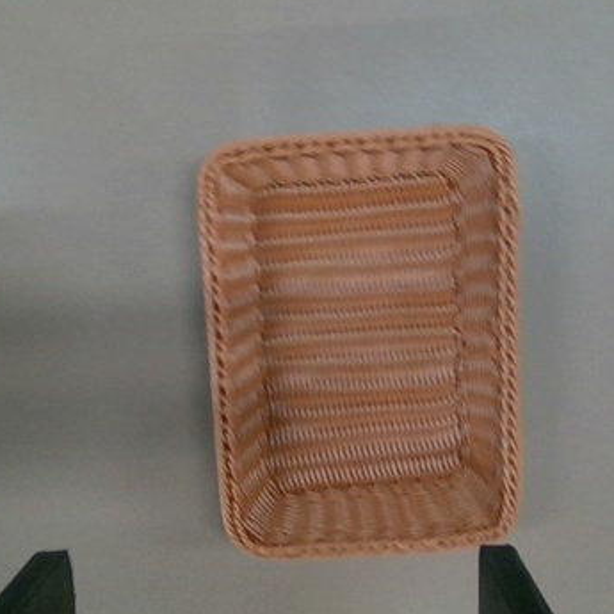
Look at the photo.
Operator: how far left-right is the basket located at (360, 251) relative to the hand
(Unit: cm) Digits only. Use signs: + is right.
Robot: +4.7
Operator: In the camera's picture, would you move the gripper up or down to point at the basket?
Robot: up
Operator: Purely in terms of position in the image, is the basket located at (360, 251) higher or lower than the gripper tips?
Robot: higher
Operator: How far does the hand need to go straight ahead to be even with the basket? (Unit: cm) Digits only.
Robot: 43.2
